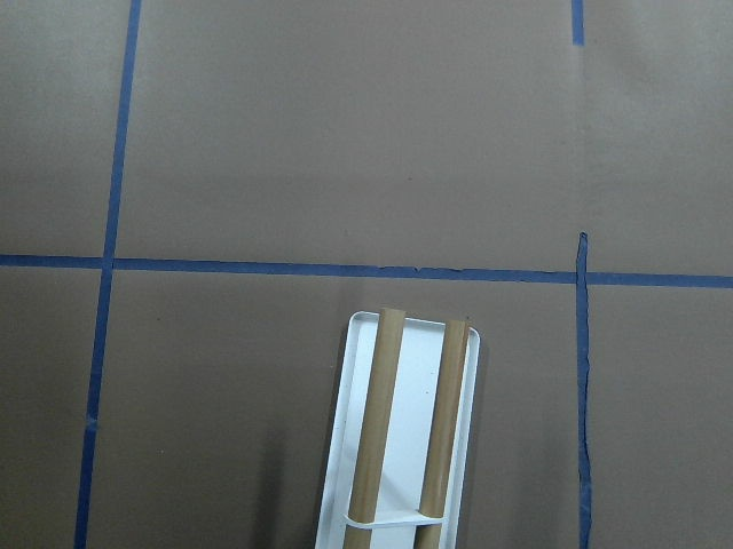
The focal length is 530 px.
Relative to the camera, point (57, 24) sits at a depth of 50 centimetres.
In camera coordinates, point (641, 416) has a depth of 42 centimetres.
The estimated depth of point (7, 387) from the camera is 45 centimetres.
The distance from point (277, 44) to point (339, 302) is 24 centimetres.
